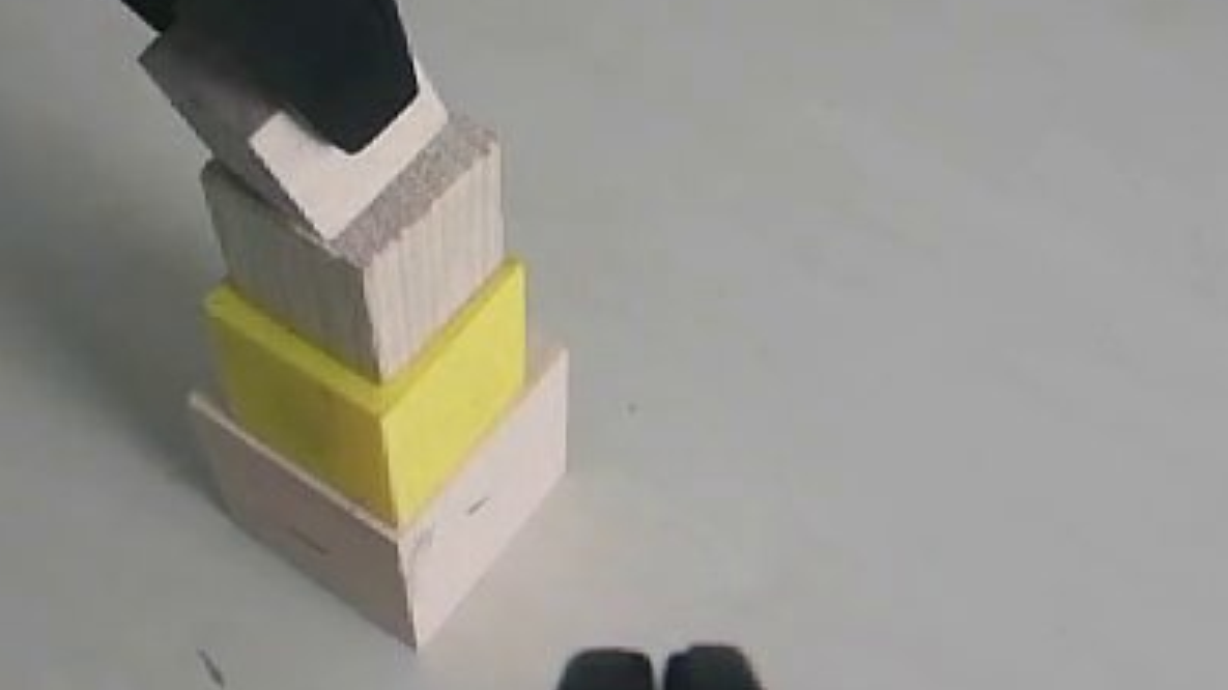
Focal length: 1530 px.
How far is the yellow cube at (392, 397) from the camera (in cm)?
42.2
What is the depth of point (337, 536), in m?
0.454
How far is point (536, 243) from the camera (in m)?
0.582
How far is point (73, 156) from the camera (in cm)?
59.6
